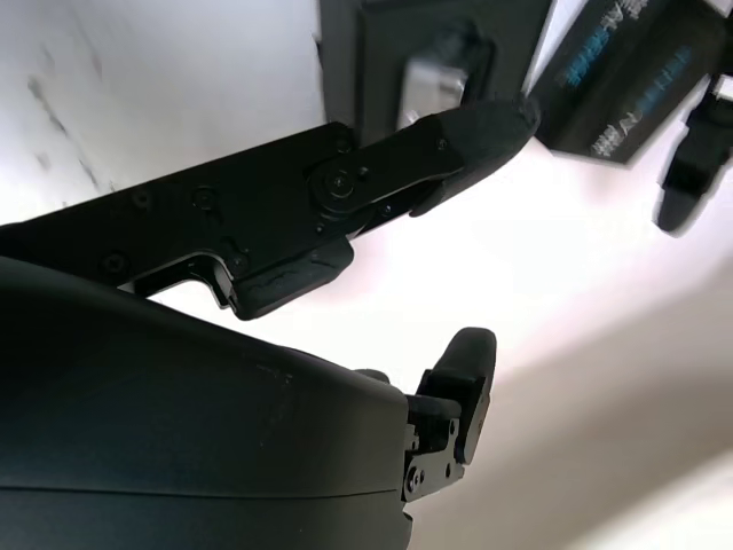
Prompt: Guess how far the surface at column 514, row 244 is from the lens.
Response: 392 mm

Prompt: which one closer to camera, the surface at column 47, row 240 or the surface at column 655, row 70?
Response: the surface at column 47, row 240

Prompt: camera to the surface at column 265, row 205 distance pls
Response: 83 mm

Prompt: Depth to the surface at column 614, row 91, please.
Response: 236 mm

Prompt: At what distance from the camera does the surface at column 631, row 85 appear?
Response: 237 mm

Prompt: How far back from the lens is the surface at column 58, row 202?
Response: 192 mm

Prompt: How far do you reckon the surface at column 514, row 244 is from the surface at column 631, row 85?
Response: 172 mm

